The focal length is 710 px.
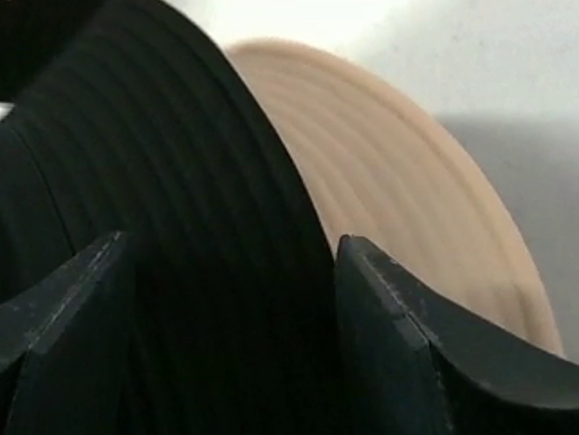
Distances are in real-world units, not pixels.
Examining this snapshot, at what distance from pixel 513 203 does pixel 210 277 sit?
0.18 metres

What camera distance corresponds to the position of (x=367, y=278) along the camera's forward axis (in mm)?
116

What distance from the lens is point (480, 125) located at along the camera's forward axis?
0.32 metres

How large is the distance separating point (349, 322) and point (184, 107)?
6.9 cm

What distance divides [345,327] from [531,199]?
0.594 ft

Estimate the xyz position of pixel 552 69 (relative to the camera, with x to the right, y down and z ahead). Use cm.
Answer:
(10.8, -6.1, 29.5)

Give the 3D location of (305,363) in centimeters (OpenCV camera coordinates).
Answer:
(0.3, 3.2, 16.1)

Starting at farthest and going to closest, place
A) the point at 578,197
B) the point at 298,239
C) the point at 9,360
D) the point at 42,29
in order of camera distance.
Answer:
the point at 42,29 > the point at 578,197 > the point at 298,239 > the point at 9,360

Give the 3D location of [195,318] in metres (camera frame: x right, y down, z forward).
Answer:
(-0.021, 0.023, 0.161)

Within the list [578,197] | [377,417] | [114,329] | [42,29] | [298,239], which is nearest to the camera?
[377,417]

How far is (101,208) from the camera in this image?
6.60 inches

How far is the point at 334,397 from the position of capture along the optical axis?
0.16m

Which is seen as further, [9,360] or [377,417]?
[377,417]

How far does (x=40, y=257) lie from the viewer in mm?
168

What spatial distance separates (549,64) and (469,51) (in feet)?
0.13

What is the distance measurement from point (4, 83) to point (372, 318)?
452mm

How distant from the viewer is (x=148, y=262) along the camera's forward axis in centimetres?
16.4

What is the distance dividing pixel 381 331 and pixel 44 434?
4.6 centimetres

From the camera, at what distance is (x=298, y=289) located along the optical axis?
0.536 feet

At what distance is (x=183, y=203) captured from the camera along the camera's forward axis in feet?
0.54

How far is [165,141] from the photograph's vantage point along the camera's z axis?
0.17m

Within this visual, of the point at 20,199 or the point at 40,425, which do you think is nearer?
the point at 40,425
